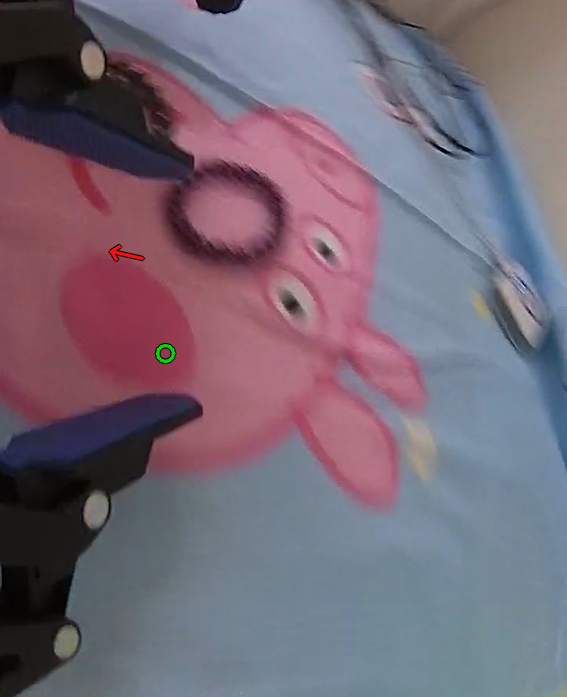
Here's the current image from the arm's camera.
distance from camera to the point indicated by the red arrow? Close to 0.152 meters.
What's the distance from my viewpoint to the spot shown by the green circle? I'd say 0.152 meters.
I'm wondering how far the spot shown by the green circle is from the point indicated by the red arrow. Close to 0.039 meters.
